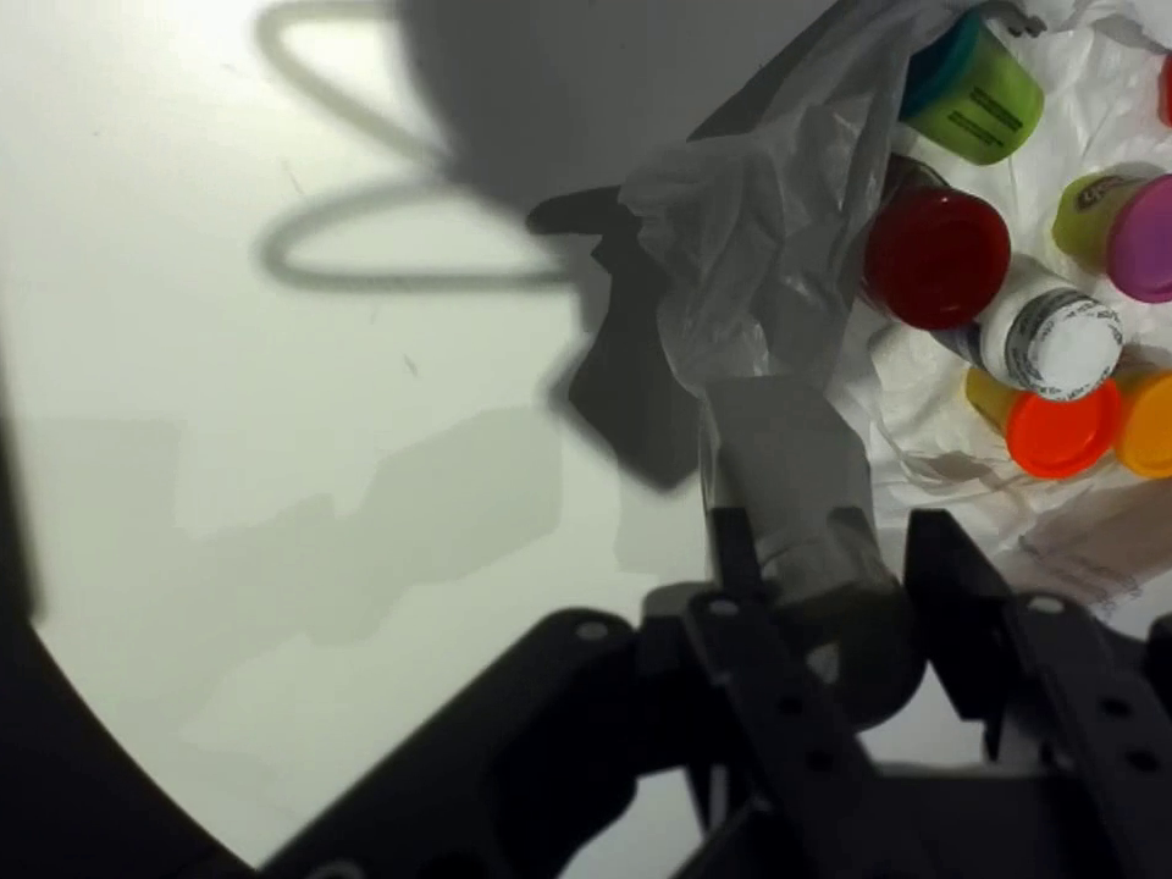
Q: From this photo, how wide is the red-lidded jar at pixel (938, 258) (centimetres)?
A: Around 4.5 centimetres, I'd say.
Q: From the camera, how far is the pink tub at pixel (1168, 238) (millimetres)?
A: About 360 millimetres from the camera.
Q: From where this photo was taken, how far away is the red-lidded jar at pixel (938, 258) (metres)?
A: Depth: 0.280 metres.
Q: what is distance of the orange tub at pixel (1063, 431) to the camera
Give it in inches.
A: 15.2 inches or so.
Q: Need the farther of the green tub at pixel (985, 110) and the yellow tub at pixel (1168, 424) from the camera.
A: Looks like the yellow tub.
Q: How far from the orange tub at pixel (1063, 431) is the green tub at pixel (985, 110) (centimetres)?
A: It's about 13.9 centimetres.
